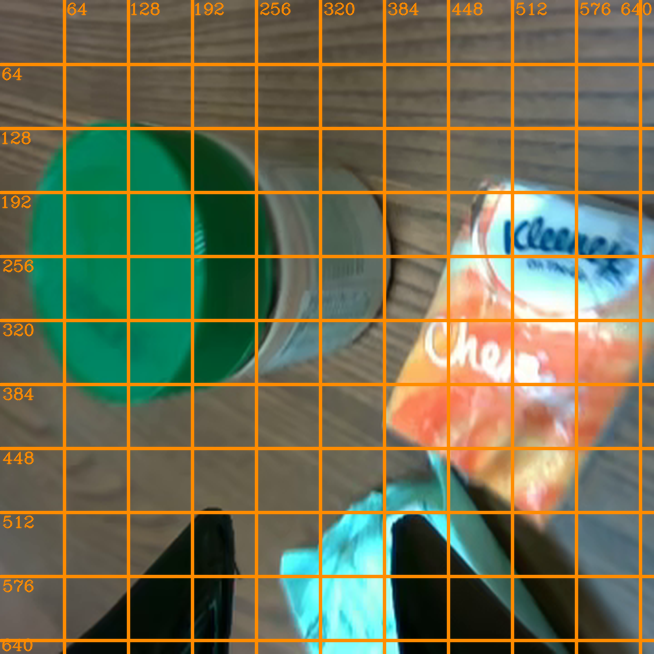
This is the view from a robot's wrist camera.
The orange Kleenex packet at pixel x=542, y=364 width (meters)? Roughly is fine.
0.05 m
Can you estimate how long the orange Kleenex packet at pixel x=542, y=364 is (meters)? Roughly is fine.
0.07 m
